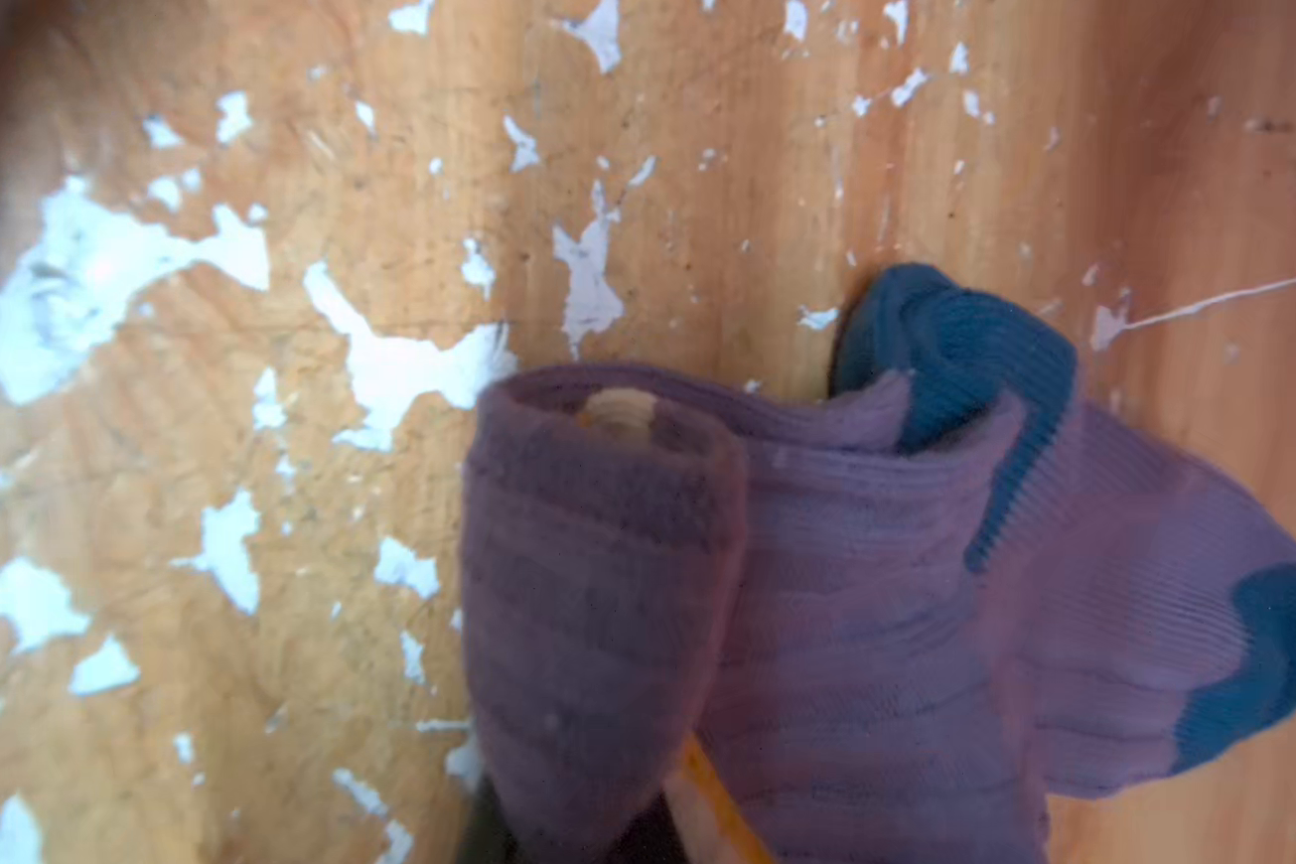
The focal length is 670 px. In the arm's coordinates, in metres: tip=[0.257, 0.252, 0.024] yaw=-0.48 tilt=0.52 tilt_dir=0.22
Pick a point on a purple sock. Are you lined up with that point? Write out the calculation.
Purple sock: pixel (872, 619)
Going straight down, the gripper lands at: (557, 752)
Gap right in the picture ≈ 0.061 m
Gap up in the picture ≈ 0.006 m
Picture right, in the arm's axes = (cos(yaw), sin(yaw)) = (cos(-0.48), sin(-0.48)) = (0.887, -0.462)
Picture up, in the arm's axes = (-sin(yaw), cos(yaw)) = (0.462, 0.887)
Move = gap right · picture right + gap up · picture up = 0.061 · (0.887, -0.462) + 0.006 · (0.462, 0.887) = (0.057, -0.023) m
Goal = tip + move = (0.257, 0.252) + (0.057, -0.023) = (0.314, 0.229) m
Length of the move = √(0.057² + (-0.023)²) = 0.061 m
Lined up (within 0.02 m)? 0.061 ≥ 0.02, so no
